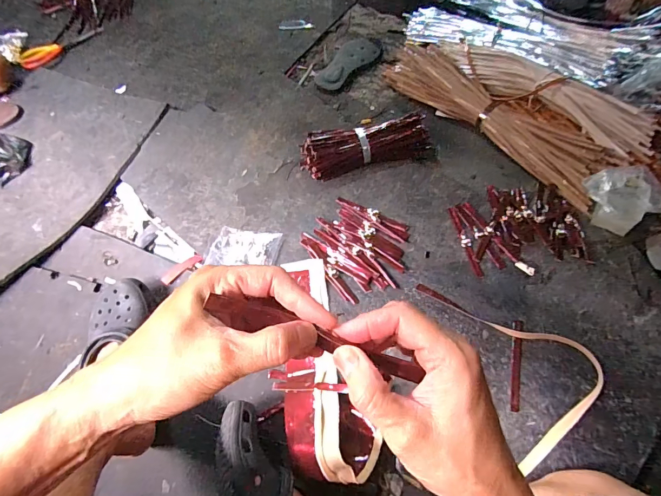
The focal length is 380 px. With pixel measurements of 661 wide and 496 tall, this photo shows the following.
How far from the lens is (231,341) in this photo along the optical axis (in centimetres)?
20.9

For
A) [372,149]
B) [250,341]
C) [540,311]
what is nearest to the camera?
[250,341]

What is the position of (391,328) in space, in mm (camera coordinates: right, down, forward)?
(38, 49, 231)

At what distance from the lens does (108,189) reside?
2.657ft

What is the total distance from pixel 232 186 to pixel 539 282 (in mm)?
601

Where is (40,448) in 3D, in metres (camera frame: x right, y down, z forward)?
(-0.145, 0.100, 0.188)

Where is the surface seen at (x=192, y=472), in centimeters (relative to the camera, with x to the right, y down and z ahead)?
(-20.1, 32.7, 54.9)

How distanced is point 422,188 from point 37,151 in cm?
89.9

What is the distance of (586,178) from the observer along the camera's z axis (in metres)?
0.732

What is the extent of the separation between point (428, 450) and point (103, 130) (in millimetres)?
983

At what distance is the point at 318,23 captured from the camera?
1034 mm

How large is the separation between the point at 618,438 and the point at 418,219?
44.0 centimetres

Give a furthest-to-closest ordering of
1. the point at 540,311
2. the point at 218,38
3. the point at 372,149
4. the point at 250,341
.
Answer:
the point at 218,38 > the point at 372,149 > the point at 540,311 > the point at 250,341

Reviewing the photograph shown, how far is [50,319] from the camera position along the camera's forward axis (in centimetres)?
66.3

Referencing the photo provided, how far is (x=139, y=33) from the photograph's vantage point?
3.501 ft

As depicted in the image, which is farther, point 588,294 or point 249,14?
point 249,14

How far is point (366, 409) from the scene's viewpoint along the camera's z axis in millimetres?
211

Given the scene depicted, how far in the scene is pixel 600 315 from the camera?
60.5 centimetres

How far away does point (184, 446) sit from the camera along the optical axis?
1.833ft

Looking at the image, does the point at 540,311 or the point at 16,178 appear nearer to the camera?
the point at 540,311

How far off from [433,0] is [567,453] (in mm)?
1120

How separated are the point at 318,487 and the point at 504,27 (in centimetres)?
105.9
